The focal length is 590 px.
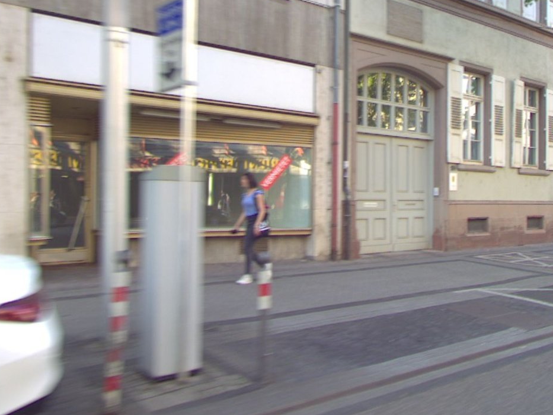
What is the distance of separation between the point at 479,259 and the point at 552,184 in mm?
6192

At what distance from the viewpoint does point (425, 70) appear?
44.9ft

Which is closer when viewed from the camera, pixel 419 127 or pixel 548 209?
pixel 419 127

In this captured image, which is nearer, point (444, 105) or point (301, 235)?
point (301, 235)

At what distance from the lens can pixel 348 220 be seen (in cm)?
1193

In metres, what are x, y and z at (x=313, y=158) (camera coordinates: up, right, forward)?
(0.94, 0.74, 11.62)

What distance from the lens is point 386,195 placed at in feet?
44.0

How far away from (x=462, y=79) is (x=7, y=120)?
10.5 meters

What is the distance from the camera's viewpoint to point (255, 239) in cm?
921

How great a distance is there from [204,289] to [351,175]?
15.9 feet

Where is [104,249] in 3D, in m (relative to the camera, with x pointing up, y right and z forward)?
(-0.39, -1.67, 5.86)

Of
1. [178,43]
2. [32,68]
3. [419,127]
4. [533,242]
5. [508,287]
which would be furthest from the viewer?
[533,242]

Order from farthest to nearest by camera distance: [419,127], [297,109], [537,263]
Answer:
[419,127] > [537,263] > [297,109]

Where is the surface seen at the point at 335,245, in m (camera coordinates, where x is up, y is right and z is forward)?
(-0.72, 1.20, 11.83)

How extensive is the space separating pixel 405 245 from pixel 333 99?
158 inches

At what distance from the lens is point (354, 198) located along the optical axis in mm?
12278

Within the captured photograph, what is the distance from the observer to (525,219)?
53.1 ft

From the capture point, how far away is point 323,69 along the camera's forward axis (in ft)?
38.3

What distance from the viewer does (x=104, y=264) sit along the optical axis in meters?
5.85

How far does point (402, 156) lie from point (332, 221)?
2999 mm

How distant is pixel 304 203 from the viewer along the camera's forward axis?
38.8 feet

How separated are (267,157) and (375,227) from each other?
2879mm

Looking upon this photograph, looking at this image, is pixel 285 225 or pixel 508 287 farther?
pixel 285 225
